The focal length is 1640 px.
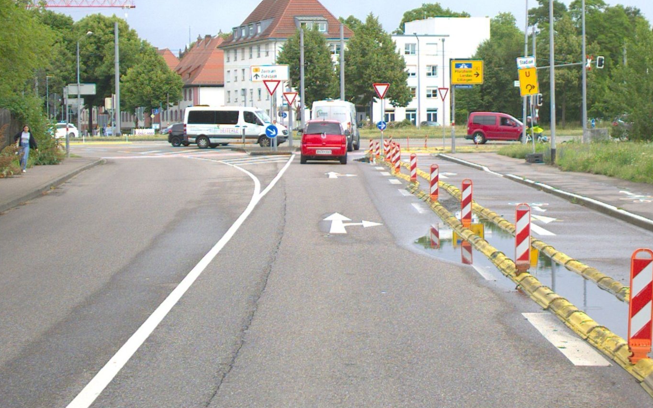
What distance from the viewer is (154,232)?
835 inches

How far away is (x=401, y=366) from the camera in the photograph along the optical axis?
9872mm

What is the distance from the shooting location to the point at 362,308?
507 inches

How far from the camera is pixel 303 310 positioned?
12647 mm

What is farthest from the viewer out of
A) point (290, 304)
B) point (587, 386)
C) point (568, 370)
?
point (290, 304)

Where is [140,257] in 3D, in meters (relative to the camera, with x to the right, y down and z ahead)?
(-1.98, 0.56, 17.47)

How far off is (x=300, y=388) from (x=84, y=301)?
15.0 feet

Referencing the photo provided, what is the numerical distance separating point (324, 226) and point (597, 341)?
11.1 metres

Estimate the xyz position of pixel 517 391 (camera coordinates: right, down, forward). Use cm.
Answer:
(105, 102, 903)

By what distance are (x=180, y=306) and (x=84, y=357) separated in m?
2.89

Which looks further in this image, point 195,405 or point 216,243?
point 216,243

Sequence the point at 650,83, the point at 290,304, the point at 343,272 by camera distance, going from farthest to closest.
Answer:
the point at 650,83 → the point at 343,272 → the point at 290,304

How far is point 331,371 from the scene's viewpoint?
981 cm

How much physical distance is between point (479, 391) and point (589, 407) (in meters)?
0.65

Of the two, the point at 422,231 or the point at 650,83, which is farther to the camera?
the point at 650,83

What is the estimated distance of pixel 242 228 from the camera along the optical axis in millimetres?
21951

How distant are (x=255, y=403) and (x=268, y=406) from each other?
0.43ft

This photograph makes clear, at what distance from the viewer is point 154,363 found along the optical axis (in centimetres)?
999

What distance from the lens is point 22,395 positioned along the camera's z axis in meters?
8.84

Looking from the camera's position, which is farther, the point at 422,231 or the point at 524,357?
the point at 422,231

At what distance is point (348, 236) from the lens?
20.3 m

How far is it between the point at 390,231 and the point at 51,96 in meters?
42.9

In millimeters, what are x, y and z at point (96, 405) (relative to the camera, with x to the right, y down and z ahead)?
(-1192, 1043, 8524)
